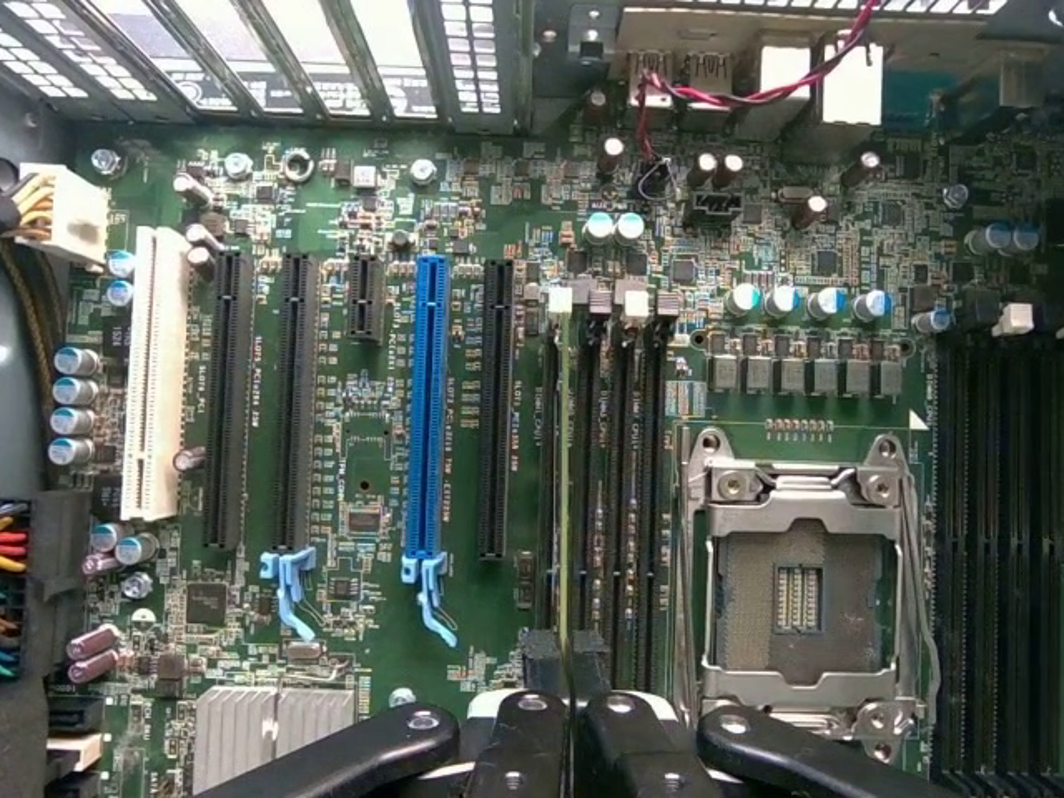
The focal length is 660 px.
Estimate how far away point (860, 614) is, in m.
0.202
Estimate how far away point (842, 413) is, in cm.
20.7
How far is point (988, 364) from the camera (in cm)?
20.5
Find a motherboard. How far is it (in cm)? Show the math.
Position in the image: (463, 394)
Edge pixels: (68, 462), (934, 453)
Span in the image = √((934 - 68)² + (462 - 453)²) = 866 px
Actual span ≈ 26.8 cm
Depth = focal length · actual span / span in the image = 660 · 26.8 / 866 = 20.4 cm
